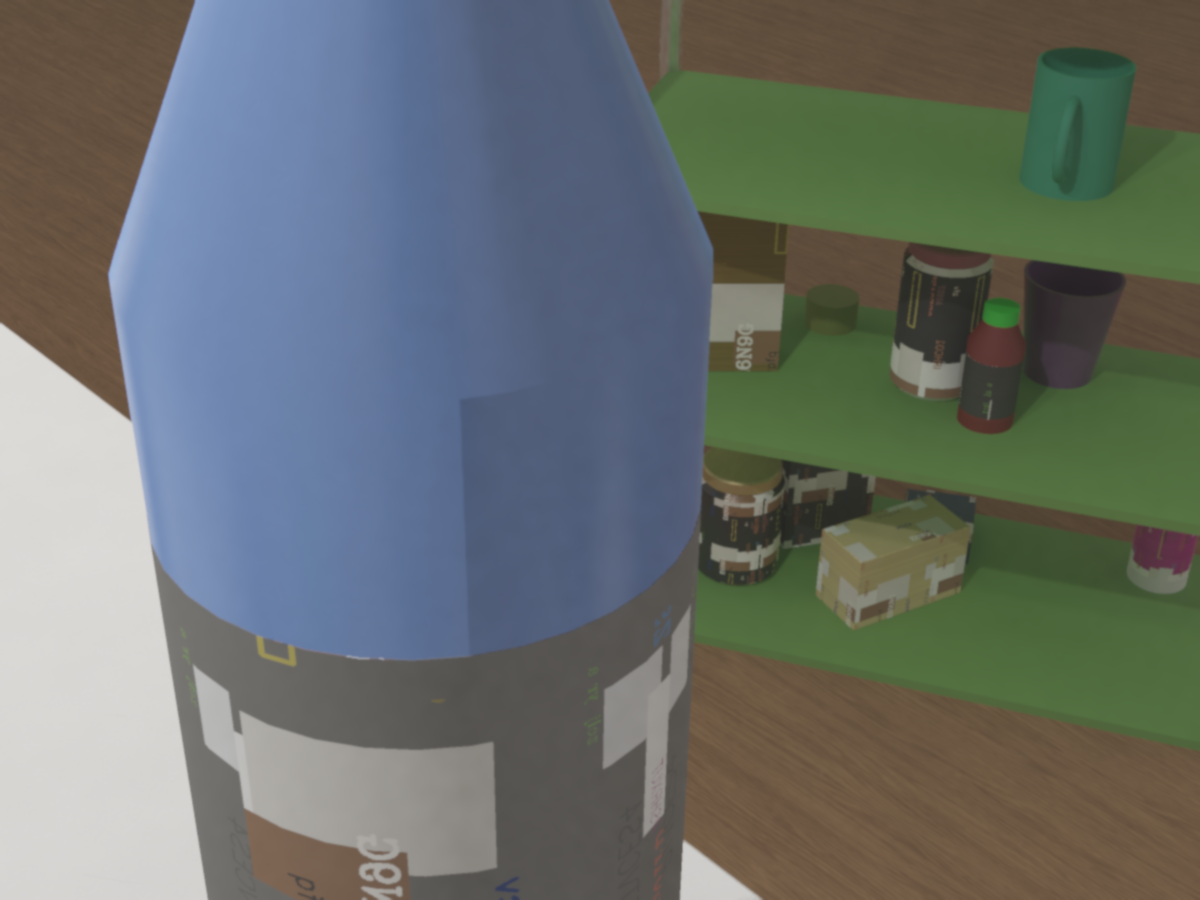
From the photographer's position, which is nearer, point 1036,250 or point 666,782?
point 666,782

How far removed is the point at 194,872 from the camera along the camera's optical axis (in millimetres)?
371

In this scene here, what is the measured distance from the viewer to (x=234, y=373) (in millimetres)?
184

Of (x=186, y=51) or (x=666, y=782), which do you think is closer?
(x=186, y=51)

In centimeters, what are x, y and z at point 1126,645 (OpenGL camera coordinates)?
(49.1, -18.2, -155.6)

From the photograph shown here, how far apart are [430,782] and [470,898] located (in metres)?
0.02

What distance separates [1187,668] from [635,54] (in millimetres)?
1778

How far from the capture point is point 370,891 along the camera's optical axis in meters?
0.22

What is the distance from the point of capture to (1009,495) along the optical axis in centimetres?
138.1

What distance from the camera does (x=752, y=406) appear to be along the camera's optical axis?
1.49m

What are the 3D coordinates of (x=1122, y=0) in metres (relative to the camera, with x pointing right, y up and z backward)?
(1.031, 0.887, -3.290)

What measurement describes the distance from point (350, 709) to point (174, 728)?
0.22 meters

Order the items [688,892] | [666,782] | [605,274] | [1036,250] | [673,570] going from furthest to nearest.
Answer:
[1036,250]
[688,892]
[666,782]
[673,570]
[605,274]

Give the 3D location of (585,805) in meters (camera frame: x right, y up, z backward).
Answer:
(-0.002, -0.047, -0.222)

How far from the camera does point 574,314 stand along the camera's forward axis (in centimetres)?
18.6

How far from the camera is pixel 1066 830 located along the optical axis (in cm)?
136.6

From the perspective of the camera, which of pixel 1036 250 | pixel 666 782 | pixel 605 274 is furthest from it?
pixel 1036 250

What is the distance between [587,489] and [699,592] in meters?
1.43

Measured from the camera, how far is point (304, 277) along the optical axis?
7.07 inches

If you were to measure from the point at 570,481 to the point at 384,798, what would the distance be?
51 mm

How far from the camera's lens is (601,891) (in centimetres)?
23.4

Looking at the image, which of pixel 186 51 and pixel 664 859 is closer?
pixel 186 51

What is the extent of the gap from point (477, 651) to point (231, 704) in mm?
36
